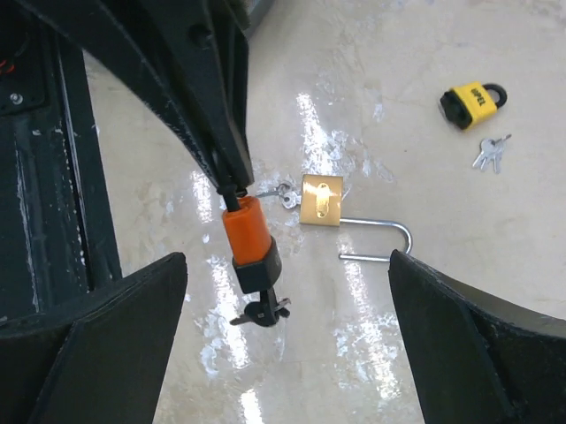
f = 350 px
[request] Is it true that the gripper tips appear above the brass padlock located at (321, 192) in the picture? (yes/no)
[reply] No.
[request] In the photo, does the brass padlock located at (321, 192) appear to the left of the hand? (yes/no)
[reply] No.
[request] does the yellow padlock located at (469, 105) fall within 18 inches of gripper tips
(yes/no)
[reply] Yes.
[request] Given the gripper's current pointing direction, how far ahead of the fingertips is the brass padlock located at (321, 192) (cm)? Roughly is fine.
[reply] 19 centimetres.
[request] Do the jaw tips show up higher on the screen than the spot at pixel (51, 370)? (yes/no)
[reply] Yes.
